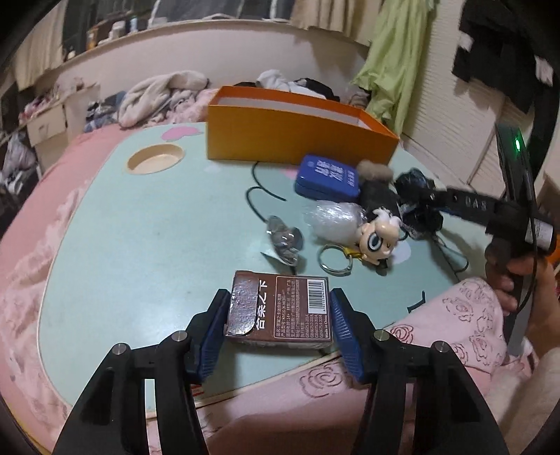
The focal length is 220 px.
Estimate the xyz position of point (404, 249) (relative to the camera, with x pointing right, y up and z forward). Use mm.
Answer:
(123, -12, 187)

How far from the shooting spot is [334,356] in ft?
0.365

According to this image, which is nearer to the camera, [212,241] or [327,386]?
[327,386]

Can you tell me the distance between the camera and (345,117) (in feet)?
1.080

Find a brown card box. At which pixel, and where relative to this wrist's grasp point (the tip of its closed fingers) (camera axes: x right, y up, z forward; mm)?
(280, 312), offset (1, -2, -27)

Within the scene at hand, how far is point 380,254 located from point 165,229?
6.67 inches

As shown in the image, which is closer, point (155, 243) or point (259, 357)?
point (259, 357)

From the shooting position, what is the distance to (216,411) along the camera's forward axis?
80 mm

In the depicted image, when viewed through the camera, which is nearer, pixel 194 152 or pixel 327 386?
pixel 327 386

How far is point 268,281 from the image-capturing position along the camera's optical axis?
0.379 ft

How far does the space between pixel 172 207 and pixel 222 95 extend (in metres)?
0.208

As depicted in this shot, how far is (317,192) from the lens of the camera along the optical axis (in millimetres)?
198

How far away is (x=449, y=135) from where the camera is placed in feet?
2.211

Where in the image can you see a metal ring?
(336,261)

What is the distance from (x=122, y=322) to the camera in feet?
0.335

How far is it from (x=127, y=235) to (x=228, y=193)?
0.101m

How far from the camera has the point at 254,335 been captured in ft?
0.312

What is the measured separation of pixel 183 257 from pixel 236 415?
0.358ft

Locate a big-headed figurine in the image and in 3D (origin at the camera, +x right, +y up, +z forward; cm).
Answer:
[378, 240], at (7.3, -0.2, 14.8)

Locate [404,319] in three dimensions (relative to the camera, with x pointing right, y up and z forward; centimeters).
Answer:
(8.7, -5.7, 12.5)

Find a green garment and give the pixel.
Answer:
(396,63)

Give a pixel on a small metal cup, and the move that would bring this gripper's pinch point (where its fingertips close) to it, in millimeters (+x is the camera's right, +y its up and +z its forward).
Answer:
[284,240], offset (3, 33, 7)

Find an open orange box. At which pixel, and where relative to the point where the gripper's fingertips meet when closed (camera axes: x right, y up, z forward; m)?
(294, 140), offset (0.017, 0.141, 0.089)
